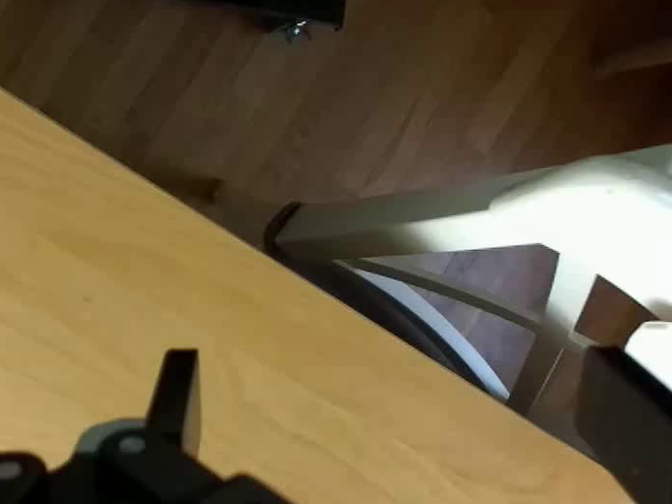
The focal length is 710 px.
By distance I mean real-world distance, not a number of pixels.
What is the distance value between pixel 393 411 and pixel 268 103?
847mm

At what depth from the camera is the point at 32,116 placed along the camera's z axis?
390 millimetres

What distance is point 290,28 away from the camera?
3.987 ft

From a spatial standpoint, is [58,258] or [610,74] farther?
[610,74]

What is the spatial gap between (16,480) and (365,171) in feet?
4.016

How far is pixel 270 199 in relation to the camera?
125.6cm

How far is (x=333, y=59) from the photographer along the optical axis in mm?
1264

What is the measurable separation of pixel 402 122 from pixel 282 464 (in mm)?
942

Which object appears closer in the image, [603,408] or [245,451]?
[603,408]

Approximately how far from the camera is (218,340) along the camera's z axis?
0.442m

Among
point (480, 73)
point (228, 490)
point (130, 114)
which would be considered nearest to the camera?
point (228, 490)

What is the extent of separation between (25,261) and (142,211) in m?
0.073

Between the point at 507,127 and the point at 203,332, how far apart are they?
3.494 ft

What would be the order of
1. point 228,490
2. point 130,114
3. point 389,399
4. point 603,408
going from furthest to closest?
1. point 130,114
2. point 389,399
3. point 603,408
4. point 228,490

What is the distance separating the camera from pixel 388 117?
4.295 ft

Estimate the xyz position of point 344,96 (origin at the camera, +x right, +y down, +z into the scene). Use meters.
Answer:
(0.013, -0.274, 1.279)

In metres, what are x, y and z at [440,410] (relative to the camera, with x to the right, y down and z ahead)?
(0.072, 0.111, 0.502)

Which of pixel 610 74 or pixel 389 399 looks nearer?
pixel 389 399

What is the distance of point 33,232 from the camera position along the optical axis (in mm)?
397

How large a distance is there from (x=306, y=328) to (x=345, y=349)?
0.032 meters

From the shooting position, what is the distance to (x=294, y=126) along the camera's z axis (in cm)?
125.6

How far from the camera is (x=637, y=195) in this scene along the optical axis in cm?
45.6

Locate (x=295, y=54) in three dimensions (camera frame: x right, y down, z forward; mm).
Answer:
(-73, -340, 1243)
